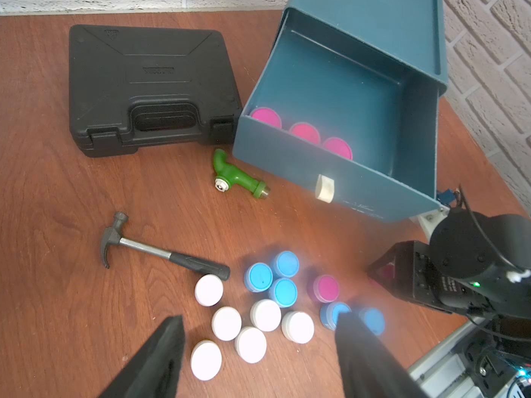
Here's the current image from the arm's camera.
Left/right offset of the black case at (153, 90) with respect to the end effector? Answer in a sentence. Laterally, the black case at (153, 90) lies away from the gripper tips by 15.7 centimetres left.
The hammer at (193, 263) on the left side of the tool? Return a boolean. true
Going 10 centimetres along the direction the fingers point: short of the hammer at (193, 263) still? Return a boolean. true
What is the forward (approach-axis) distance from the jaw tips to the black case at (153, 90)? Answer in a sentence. Depth-wise, along the approach, the black case at (153, 90) lies in front of the fingers by 31.9 centimetres.
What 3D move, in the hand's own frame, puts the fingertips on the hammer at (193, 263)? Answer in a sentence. Move the gripper 9.2 centimetres left, 16.0 centimetres down and 19.3 centimetres forward.
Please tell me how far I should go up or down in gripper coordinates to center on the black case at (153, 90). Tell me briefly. Move the gripper 2.9 centimetres up.
